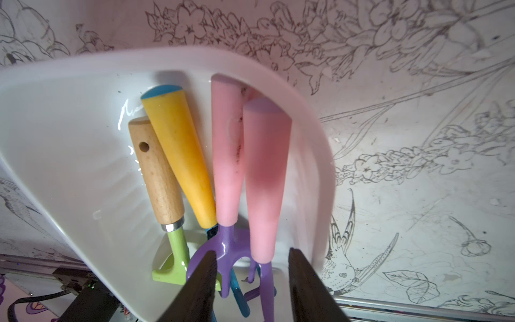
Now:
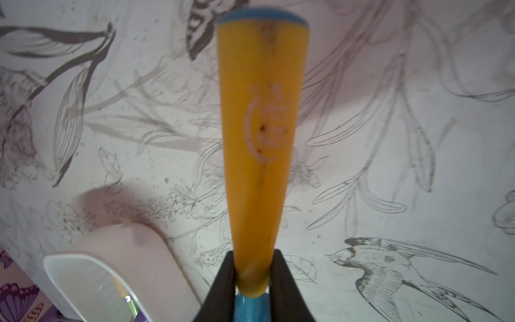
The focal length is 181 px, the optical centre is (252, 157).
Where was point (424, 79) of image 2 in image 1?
out of view
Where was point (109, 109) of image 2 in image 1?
out of view
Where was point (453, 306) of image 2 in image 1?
out of view
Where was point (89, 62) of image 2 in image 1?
out of view
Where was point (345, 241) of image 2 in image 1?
out of view
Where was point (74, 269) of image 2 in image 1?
[62, 153]
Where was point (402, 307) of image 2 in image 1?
out of view
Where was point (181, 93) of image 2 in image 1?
out of view
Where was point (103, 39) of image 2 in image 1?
out of view
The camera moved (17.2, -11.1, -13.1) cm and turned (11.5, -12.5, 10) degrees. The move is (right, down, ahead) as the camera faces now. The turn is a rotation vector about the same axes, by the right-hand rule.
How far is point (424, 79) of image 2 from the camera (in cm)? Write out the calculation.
Match in image 1: out of view, so can't triangulate
Depth by eye ≈ 11.3 cm
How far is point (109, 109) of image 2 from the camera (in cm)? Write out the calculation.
Match in image 1: out of view, so can't triangulate
Depth by eye ≈ 19.5 cm
